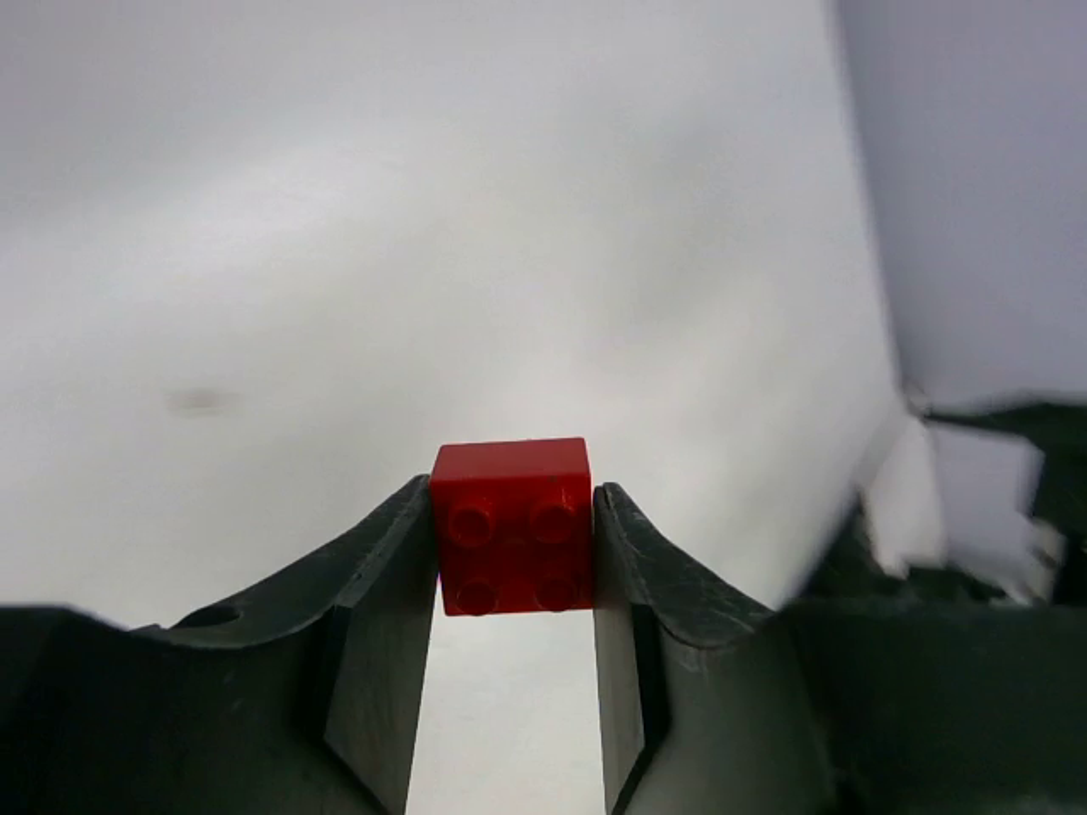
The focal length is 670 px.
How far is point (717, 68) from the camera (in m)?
0.47
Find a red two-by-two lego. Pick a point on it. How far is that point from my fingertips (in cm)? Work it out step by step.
Where the fingertips would meet: at (512, 494), depth ~ 14.9 cm
Red two-by-two lego: at (512, 528), depth ~ 13.0 cm
Ahead = object depth - fingertip depth = 13.0 - 14.9 = -1.9 cm
Right of the fingertips ~ 0.1 cm
Down from the fingertips ~ 0.5 cm
Distance = sqrt(ahead**2 + right**2 + down**2) = sqrt((-1.9)**2 + 0.1**2 + 0.5**2) = 2.0 cm
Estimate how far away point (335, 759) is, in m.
0.07
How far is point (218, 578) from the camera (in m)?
0.28
